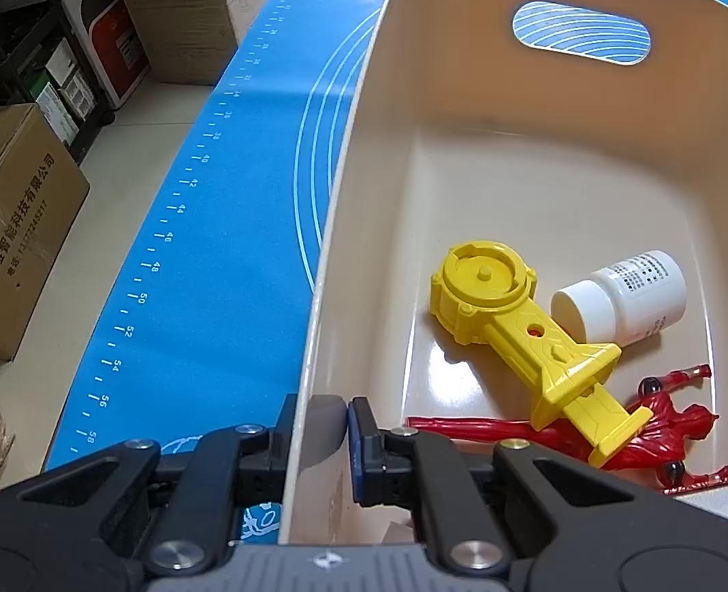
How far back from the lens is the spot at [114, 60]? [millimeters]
904 mm
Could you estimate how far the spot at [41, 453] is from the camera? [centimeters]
63.5 cm
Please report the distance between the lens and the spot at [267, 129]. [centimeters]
29.5 cm
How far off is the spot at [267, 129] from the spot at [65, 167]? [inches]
27.2 in
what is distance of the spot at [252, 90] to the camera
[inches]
12.4 in
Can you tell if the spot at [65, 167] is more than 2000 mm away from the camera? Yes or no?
No
